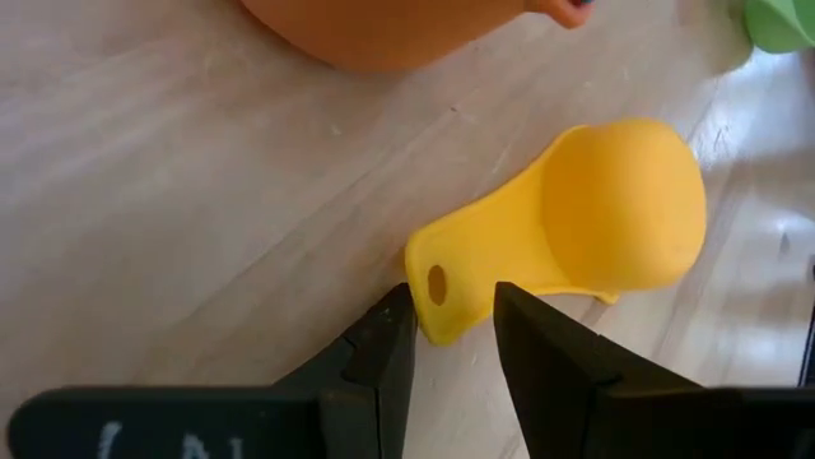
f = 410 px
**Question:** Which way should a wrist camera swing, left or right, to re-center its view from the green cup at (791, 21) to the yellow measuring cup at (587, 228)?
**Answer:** Left.

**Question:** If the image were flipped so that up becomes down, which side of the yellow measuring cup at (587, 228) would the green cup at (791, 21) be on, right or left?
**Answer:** Right.

